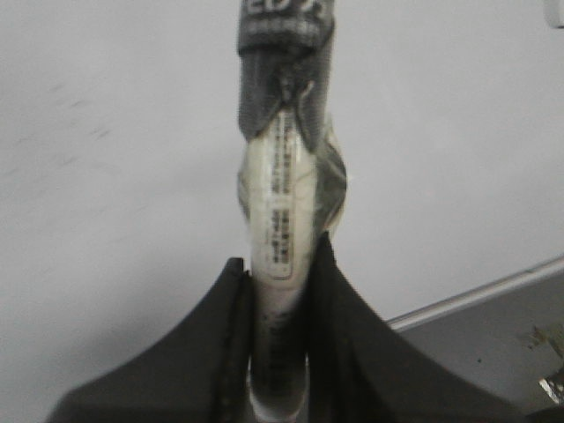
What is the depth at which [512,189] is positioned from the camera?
29.8 cm

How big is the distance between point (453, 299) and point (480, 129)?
0.143 meters

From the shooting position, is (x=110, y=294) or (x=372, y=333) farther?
(x=110, y=294)

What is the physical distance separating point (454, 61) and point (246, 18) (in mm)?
198

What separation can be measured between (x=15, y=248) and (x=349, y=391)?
231 millimetres

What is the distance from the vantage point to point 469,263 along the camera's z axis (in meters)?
0.326

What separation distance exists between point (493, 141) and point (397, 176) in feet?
0.213

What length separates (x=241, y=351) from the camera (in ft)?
0.299

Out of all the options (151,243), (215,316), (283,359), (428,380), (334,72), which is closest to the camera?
(428,380)

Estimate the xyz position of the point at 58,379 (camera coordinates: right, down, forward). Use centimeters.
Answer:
(-14.7, 12.3, 28.5)

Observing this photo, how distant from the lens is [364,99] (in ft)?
0.806

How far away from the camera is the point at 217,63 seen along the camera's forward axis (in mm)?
218

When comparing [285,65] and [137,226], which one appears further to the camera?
[137,226]

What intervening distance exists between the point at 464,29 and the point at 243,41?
197 mm

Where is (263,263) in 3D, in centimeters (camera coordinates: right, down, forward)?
(-0.4, 1.7, 10.1)

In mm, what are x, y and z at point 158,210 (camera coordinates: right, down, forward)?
(-71, 10, 248)

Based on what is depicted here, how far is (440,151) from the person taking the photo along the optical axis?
0.272m

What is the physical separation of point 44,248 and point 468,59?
26.2 cm

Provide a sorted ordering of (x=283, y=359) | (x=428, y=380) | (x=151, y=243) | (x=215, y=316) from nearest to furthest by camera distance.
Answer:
1. (x=428, y=380)
2. (x=215, y=316)
3. (x=283, y=359)
4. (x=151, y=243)

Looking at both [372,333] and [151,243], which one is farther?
[151,243]

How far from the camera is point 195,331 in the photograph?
82mm

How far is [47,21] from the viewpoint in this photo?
0.192m

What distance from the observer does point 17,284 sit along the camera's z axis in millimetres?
250
